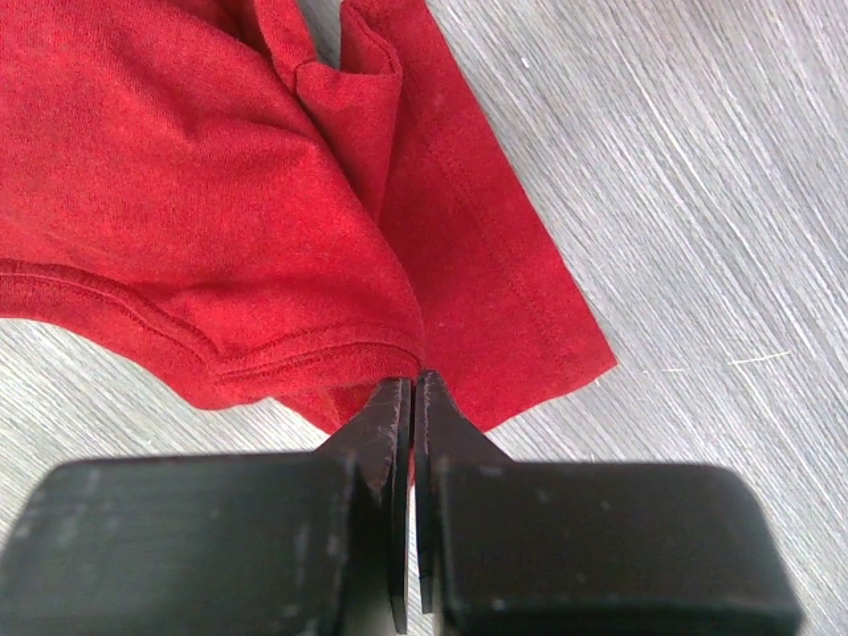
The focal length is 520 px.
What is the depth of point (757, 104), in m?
0.213
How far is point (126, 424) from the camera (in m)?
0.241
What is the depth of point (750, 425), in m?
0.260
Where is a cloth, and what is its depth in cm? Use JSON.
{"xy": [263, 221], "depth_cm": 17.4}
